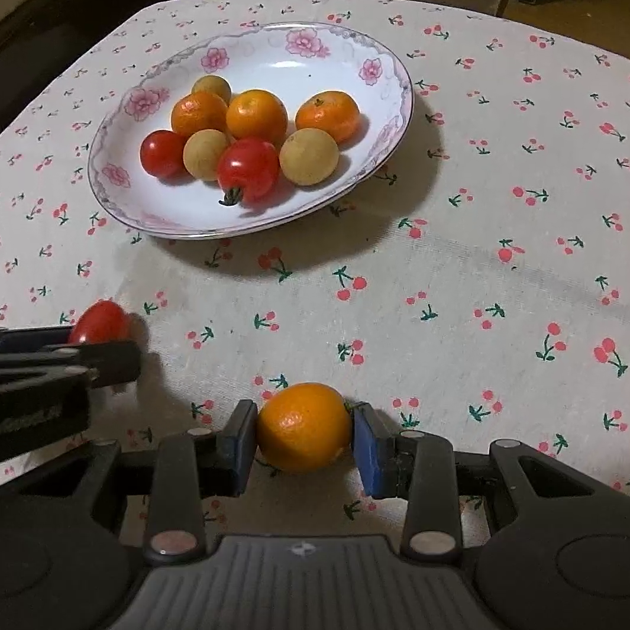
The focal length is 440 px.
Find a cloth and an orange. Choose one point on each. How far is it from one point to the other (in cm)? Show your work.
Cloth: pixel (542, 274), depth: about 18.1 cm
Orange: pixel (303, 429), depth: about 13.0 cm
Offset in the image plane: about 12.2 cm
Depth offset = 18.1 - 13.0 = 5.1 cm
Straight-line distance = sqrt(offset in the image plane^2 + depth offset^2) = sqrt(12.2^2 + 5.1^2) = 13.2 cm
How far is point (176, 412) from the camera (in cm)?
18.7
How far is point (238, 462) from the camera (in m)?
0.100
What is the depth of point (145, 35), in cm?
36.0
